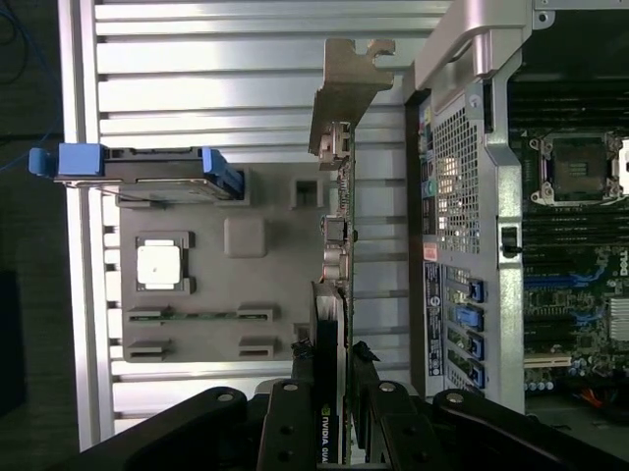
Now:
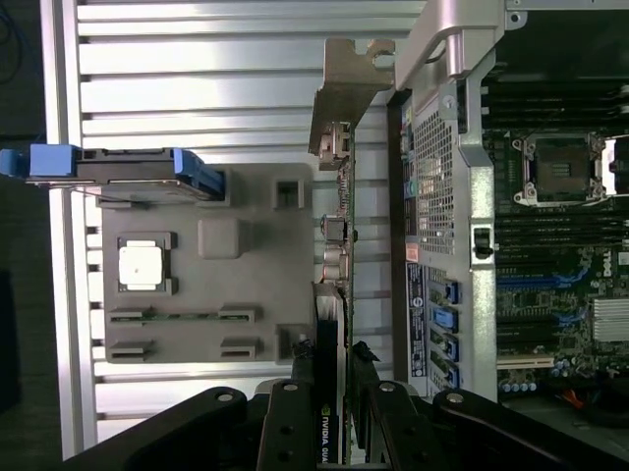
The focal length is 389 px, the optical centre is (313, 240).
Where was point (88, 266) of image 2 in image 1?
[106, 265]
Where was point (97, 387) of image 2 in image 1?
[115, 386]
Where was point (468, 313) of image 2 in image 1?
[494, 312]
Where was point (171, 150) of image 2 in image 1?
[199, 149]
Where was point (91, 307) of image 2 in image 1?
[109, 306]
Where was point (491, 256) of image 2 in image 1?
[519, 255]
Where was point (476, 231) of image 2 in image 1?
[503, 230]
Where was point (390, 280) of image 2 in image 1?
[407, 279]
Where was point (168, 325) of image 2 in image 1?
[186, 324]
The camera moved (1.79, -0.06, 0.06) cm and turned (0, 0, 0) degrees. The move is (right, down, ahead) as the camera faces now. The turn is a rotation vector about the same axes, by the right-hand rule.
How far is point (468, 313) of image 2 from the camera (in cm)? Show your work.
Match in image 1: (494, 312)
Lens distortion: small
Without the rotation = (494, 312) rotated by (0, 0, 0) degrees = (494, 312)
Shift in x = 494 − 468 = 26 px
Pixels from centre = 494 − 313 = 181 px
Depth = (focal length × move right − pixels from centre × move ahead) ÷ shift = (389 × 1.79 − 181 × 0.06) ÷ 26 = (696.31 − 10.86) ÷ 26 = 685.45 ÷ 26 = 26.4 cm
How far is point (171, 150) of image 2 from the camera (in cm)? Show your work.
Match in image 1: (199, 149)
Lens distortion: small
Without the rotation = (199, 149) rotated by (0, 0, 0) degrees = (199, 149)
Shift in x = 199 − 171 = 28 px
Pixels from centre = 199 − 313 = -114 px
Depth = (focal length × move right − pixels from centre × move ahead) ÷ shift = (389 × 1.79 − (-114) × 0.06) ÷ 28 = (696.31 − (-6.84)) ÷ 28 = 703.15 ÷ 28 = 25.1 cm
